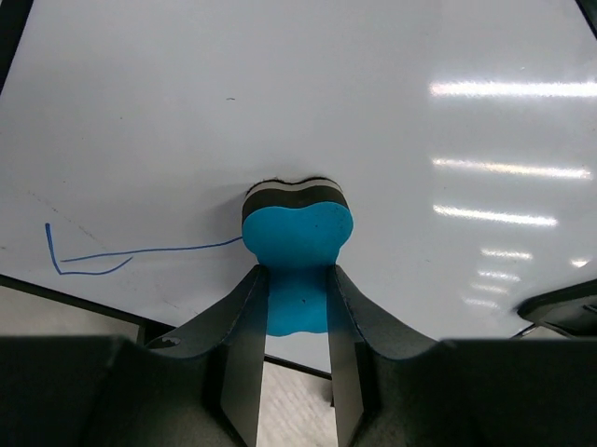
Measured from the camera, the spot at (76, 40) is 9.8 centimetres away.
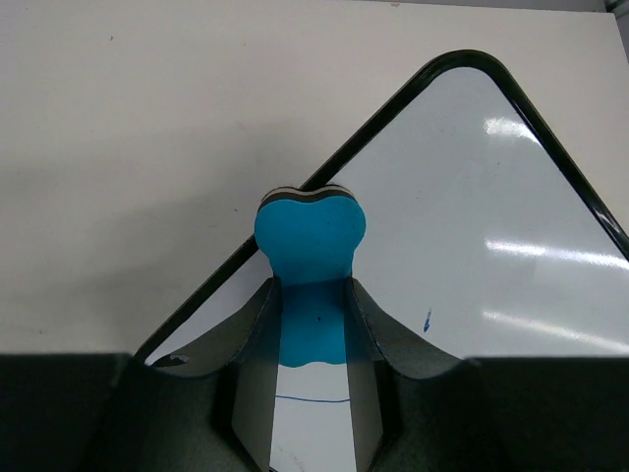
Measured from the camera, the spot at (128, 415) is 3.4 centimetres away.
